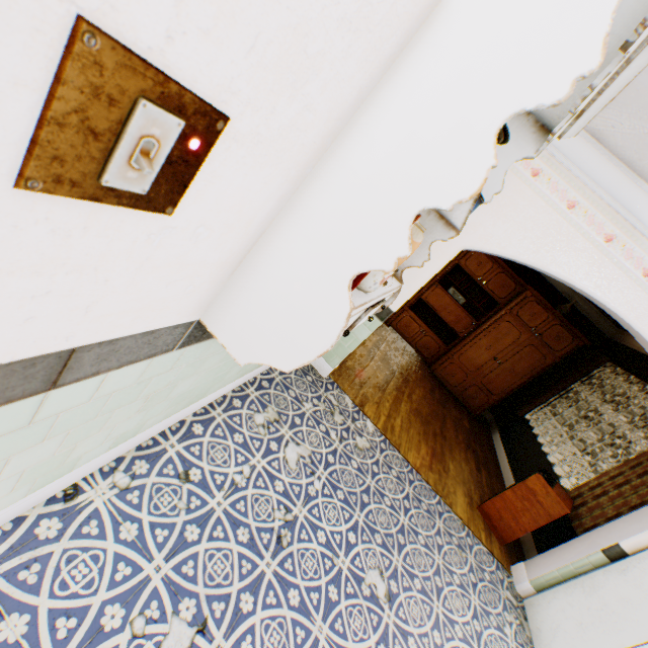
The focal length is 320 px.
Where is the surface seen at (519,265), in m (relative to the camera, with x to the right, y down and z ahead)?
(4.23, -1.26, 7.00)

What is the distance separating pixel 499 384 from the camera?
668 cm

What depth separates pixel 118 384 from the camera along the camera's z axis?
1064mm

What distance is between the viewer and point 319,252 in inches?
36.7

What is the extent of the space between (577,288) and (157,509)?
11.6 feet

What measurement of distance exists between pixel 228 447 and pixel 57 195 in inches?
81.6

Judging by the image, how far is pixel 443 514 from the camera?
350cm

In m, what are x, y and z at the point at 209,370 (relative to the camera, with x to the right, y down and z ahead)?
(-0.61, 0.24, 1.72)

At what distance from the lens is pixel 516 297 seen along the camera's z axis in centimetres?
650

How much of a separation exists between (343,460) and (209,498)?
141cm

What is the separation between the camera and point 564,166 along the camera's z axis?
2.68m

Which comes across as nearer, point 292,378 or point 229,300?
point 229,300

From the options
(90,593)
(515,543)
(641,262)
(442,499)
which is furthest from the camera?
(515,543)

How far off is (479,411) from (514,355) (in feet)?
4.55

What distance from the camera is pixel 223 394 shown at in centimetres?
251

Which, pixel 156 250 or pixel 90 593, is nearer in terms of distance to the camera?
pixel 156 250

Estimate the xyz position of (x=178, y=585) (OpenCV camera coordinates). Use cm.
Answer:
(-68, 122, 151)

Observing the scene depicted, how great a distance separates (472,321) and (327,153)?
6803mm

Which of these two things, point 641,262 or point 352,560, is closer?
point 352,560

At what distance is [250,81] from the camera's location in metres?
0.54

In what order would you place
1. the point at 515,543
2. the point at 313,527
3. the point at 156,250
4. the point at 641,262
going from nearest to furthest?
the point at 156,250
the point at 313,527
the point at 641,262
the point at 515,543

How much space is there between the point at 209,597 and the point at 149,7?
2084 mm

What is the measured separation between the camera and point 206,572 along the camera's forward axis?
1.62 meters
